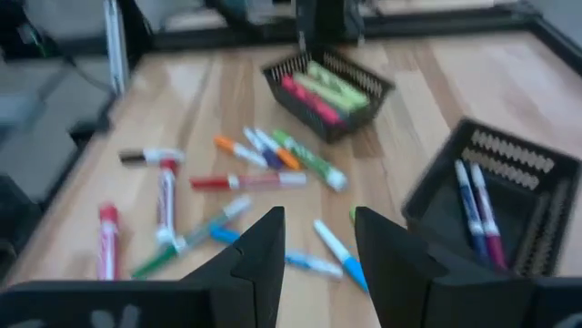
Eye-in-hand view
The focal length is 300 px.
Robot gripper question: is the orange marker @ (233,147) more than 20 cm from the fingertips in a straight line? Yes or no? Yes
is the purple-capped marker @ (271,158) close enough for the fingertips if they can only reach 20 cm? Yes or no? No
